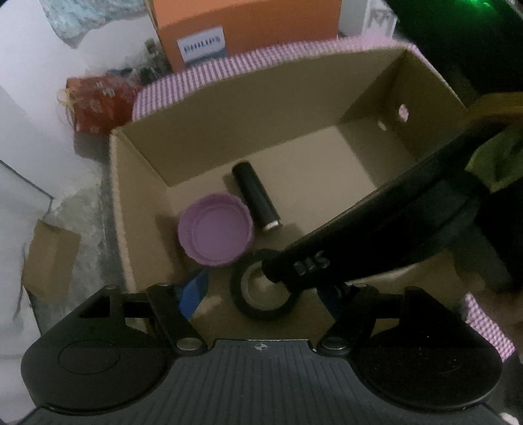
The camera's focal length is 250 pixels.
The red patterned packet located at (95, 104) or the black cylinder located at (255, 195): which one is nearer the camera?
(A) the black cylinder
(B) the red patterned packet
(A) the black cylinder
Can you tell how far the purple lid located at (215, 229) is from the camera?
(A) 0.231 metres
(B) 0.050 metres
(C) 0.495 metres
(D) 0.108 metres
(A) 0.231 metres
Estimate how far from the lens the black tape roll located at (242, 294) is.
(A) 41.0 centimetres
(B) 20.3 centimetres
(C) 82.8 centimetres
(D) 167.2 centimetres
(B) 20.3 centimetres
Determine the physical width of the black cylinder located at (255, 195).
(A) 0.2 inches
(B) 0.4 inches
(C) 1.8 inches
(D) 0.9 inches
(D) 0.9 inches
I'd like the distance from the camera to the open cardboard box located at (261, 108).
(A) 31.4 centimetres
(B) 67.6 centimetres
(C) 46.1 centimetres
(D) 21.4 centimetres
(D) 21.4 centimetres
